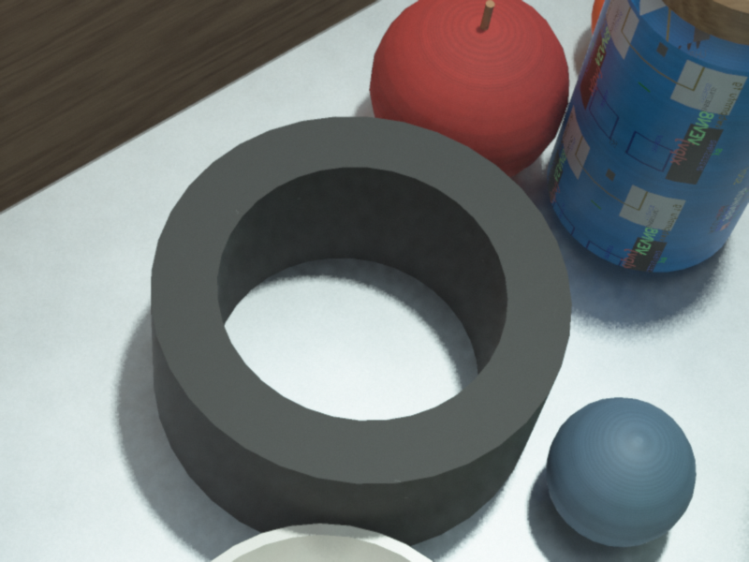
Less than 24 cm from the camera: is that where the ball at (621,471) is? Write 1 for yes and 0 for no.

0

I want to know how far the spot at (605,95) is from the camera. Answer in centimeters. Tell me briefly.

Around 42.5 cm.

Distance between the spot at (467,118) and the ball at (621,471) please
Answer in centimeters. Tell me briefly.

11.0 cm

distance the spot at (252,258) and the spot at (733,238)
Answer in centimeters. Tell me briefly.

Looks like 15.2 cm.

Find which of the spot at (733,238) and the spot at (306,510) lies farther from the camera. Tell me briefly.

Probably the spot at (733,238).

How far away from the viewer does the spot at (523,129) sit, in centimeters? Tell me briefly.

Around 45.1 cm.

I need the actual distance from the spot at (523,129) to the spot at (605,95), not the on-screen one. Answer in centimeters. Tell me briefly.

approx 3.3 cm

